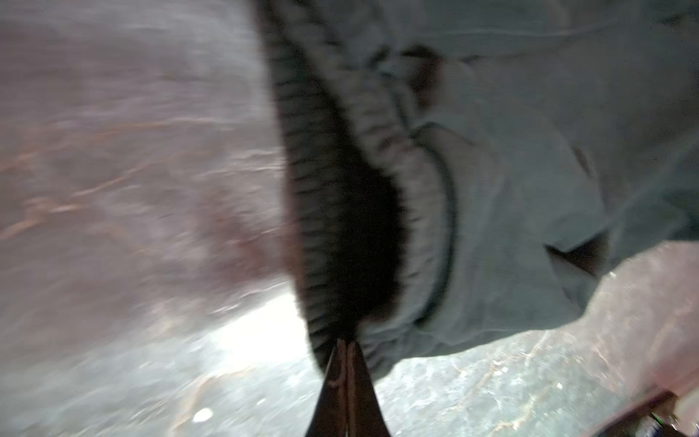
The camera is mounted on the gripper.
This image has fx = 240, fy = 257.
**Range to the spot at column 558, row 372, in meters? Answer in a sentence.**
Seen from the camera, the spot at column 558, row 372 lies at a depth of 0.253 m.

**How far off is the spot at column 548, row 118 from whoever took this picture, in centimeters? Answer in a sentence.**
From the viewpoint of this photo, the spot at column 548, row 118 is 15.0 cm away.

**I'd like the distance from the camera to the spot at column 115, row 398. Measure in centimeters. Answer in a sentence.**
The depth of the spot at column 115, row 398 is 10.9 cm.

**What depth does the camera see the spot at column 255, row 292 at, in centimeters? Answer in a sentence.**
Seen from the camera, the spot at column 255, row 292 lies at a depth of 12.5 cm.

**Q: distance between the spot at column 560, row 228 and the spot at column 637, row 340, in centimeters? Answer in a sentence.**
distance from the spot at column 560, row 228 to the spot at column 637, row 340 is roughly 31.3 cm

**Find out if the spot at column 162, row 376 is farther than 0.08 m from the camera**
yes

